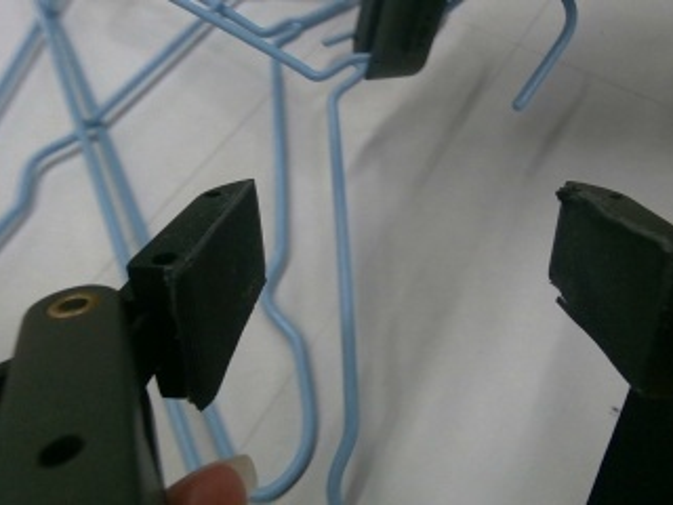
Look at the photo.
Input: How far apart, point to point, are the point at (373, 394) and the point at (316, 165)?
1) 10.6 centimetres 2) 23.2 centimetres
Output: 1
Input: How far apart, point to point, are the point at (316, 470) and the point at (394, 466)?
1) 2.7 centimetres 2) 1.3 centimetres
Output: 1
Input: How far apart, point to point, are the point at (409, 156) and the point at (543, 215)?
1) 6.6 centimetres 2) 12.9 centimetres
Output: 1
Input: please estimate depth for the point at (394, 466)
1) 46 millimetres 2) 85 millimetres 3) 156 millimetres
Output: 3
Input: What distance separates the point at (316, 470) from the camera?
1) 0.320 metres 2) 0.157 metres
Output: 2
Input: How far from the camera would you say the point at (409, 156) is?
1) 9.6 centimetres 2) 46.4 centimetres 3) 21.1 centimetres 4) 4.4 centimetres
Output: 3
